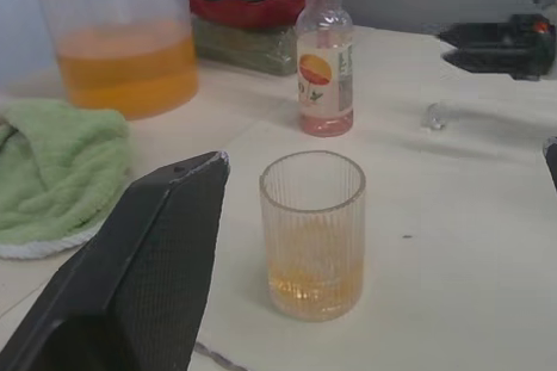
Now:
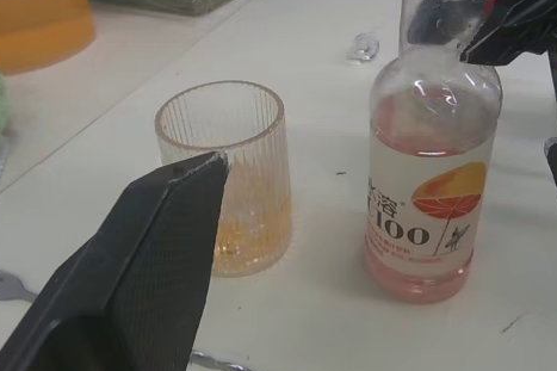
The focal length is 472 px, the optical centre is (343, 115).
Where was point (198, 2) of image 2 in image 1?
[288, 65]
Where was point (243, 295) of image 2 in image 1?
[317, 338]
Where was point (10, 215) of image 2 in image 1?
hidden
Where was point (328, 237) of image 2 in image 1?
[394, 295]
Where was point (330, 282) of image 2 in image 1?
[394, 336]
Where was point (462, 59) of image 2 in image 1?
moved
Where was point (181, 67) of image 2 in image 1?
[270, 123]
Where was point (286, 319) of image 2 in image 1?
[353, 365]
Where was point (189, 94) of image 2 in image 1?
[286, 160]
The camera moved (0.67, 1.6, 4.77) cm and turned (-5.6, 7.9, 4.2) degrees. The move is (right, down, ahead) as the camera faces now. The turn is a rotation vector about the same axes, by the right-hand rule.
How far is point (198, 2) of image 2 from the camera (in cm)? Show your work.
In image 1: (288, 65)
Lens distortion: small
With the camera's turn undone = (288, 65) rotated by (5.6, -7.9, -4.2) degrees = (214, 22)
Parallax in y = 22 − 2 = 20 px
Pixels from centre = 22 − 115 = -93 px
Depth = (focal length × move down − pixels from centre × move ahead) ÷ parallax = (472 × 1.6 − (-93) × 4.77) ÷ 20 = (755.2 − (-443.61)) ÷ 20 = 1198.81 ÷ 20 = 59.9 cm
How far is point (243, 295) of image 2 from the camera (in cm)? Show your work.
In image 1: (317, 338)
Lens distortion: small
With the camera's turn undone = (317, 338) rotated by (5.6, -7.9, -4.2) degrees = (268, 290)
Parallax in x = 268 − 243 = 25 px
Pixels from centre = 268 − 343 = -75 px
Depth = (focal length × move right − pixels from centre × move ahead) ÷ parallax = (472 × 0.67 − (-75) × 4.77) ÷ 25 = (316.24 − (-357.75)) ÷ 25 = 673.99 ÷ 25 = 27.0 cm
